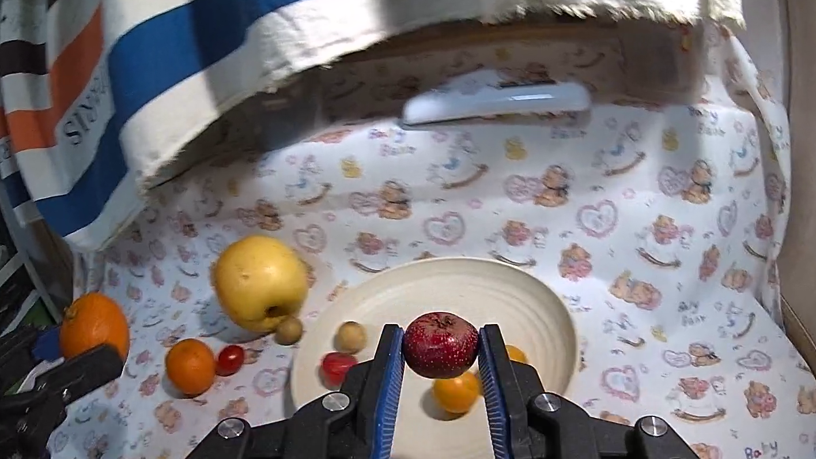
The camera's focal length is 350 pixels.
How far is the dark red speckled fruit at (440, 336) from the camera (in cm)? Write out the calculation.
Physical span ≈ 2.3 cm
Edges: (440, 312), (440, 378)
Span in the image = 378 - 312 = 66 px
Distance = focal length × physical span / span in the image = 350 × 2.3 / 66 = 12.2 cm
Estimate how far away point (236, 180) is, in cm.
30.0
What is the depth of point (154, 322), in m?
0.334
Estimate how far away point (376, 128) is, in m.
0.272
